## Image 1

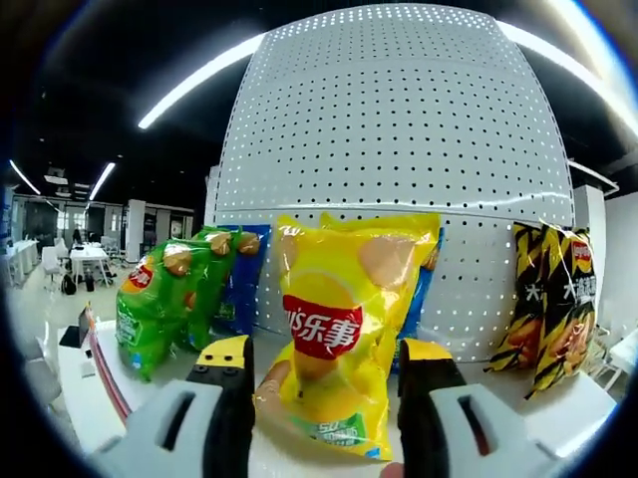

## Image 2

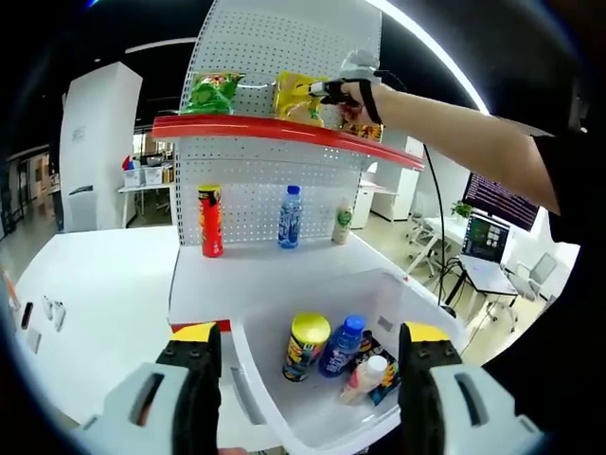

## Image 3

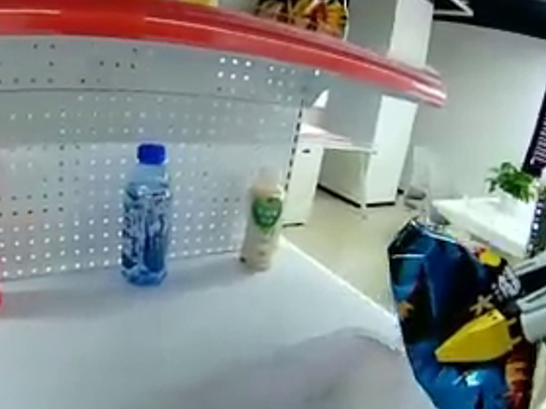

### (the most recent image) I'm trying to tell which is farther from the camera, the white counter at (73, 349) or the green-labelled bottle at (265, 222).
Given the white counter at (73, 349) and the green-labelled bottle at (265, 222), the farther one from the lens is the green-labelled bottle.

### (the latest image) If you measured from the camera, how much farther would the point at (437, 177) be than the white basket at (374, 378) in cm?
The point at (437, 177) is farther from the camera than the white basket at (374, 378) by 232.4 cm.

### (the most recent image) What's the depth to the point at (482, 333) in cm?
The point at (482, 333) appears at a camera distance of 24.4 cm.

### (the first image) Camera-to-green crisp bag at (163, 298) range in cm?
The distance between the camera and the green crisp bag at (163, 298) comes out to 17.9 cm.

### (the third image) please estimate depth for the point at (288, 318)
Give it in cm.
The estimated depth of the point at (288, 318) from the camera is 59.0 cm.

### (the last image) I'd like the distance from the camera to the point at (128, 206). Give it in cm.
From the lens, the point at (128, 206) is about 55.8 cm away.

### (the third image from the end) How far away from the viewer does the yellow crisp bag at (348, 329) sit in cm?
From the lens, the yellow crisp bag at (348, 329) is about 9.5 cm away.

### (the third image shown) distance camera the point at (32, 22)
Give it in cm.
The point at (32, 22) appears at a camera distance of 22.7 cm.

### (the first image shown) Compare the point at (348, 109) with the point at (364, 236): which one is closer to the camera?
Looking at the point at (348, 109) and the point at (364, 236), the camera sits closer to the point at (364, 236).

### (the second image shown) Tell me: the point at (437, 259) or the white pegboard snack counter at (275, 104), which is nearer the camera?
Depth-wise, of the point at (437, 259) and the white pegboard snack counter at (275, 104), the nearer is the white pegboard snack counter at (275, 104).

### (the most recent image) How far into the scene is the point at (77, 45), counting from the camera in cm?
From the look of it, the point at (77, 45) is 50.4 cm from the camera.

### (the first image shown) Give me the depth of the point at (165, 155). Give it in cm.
Looking through the camera, the point at (165, 155) is about 262.4 cm away.

